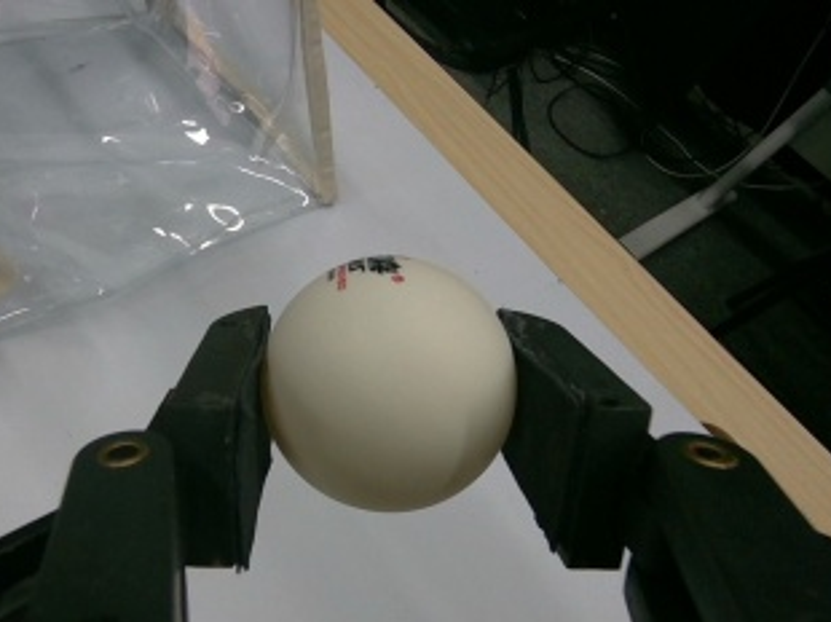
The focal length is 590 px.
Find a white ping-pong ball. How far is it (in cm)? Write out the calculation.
Pixel: (387, 368)
Opposite edges: (264, 384), (516, 384)
Size in the image = 516 − 264 = 252 px
Physical size ≈ 3.7 cm
Depth = focal length × physical size ÷ size in the image = 590 × 3.7 ÷ 252 = 8.7 cm
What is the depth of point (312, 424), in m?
0.082
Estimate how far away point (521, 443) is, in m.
0.087
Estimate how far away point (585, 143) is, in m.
1.530
